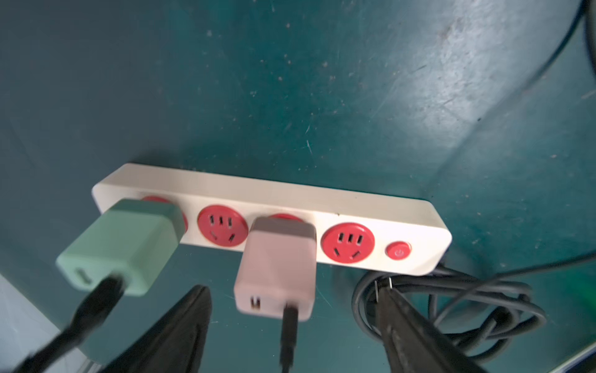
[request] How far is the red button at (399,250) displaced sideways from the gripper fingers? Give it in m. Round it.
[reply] 0.07 m to the right, more or less.
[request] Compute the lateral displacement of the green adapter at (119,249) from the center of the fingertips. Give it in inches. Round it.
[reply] Best guess: 3 in to the left.
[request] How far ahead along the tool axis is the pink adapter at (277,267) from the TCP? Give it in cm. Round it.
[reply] Roughly 2 cm ahead of the tips.
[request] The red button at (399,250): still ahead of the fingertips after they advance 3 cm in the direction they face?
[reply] Yep
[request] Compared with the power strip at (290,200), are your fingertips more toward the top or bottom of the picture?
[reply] The fingertips are nearer the bottom of the picture than the power strip at (290,200).
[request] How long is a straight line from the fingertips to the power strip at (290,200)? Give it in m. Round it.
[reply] That's about 0.06 m.
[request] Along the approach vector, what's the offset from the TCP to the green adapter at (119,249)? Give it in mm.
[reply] 17 mm in the pointing direction.
